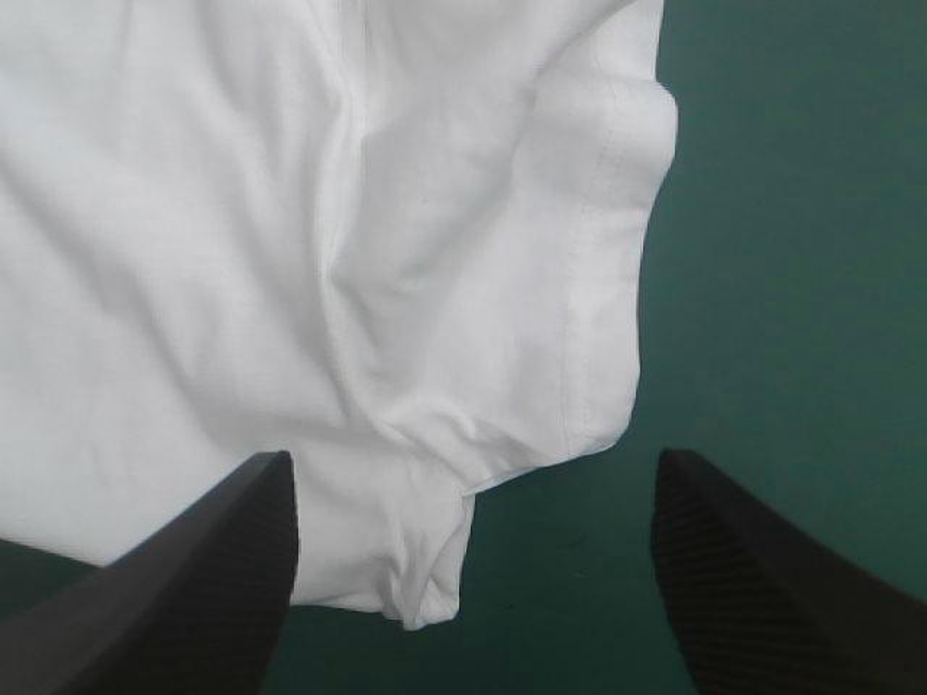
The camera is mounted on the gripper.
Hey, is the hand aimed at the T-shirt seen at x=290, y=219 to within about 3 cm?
no
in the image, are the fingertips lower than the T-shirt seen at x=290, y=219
yes
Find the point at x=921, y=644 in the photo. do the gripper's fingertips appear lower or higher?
higher
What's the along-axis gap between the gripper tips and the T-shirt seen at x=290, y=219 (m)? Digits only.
0.12
